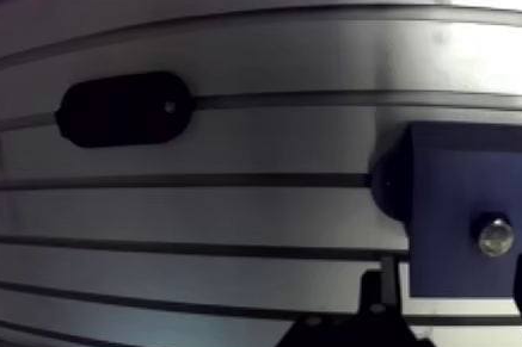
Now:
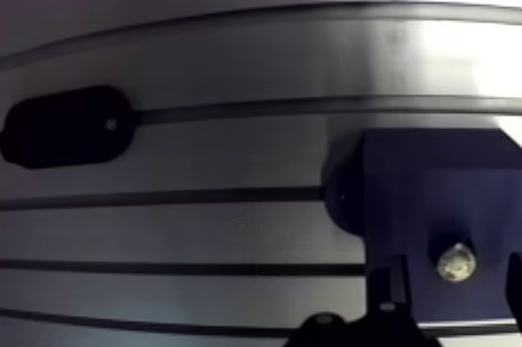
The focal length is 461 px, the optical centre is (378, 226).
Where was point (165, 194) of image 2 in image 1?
[216, 177]
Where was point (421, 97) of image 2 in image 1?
[463, 93]
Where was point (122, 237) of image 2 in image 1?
[170, 218]
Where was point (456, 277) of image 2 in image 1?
[495, 252]
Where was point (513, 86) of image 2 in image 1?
out of view
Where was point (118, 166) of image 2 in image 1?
[172, 148]
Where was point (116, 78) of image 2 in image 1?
[175, 64]
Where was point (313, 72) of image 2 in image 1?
[364, 66]
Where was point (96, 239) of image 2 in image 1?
[143, 218]
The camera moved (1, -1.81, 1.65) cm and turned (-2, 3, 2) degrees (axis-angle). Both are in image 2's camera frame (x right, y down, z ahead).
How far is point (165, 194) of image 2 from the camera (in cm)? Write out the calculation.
In image 1: (216, 177)
Lens distortion: too large to triangulate
Estimated depth: about 25.9 cm
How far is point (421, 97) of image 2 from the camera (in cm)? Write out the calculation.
In image 1: (463, 93)
Lens distortion: too large to triangulate
Estimated depth: about 23.7 cm
